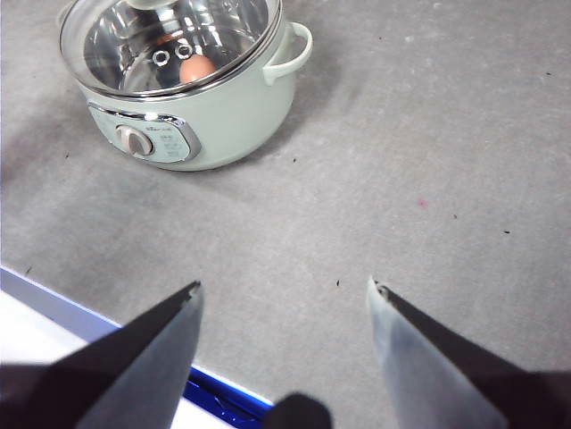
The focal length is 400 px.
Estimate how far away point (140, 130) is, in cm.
41.5
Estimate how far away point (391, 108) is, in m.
0.510
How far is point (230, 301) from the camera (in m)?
0.414
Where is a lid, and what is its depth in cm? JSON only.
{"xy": [128, 48], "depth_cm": 47.8}
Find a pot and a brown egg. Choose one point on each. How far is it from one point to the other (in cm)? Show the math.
Pot: pixel (173, 55), depth ≈ 51.2 cm
Brown egg: pixel (194, 67), depth ≈ 48.3 cm
Offset in the image plane ≈ 4.2 cm
Depth offset = 51.2 - 48.3 = 2.9 cm
Distance = sqrt(offset in the image plane^2 + depth offset^2) = sqrt(4.2^2 + 2.9^2) = 5.1 cm
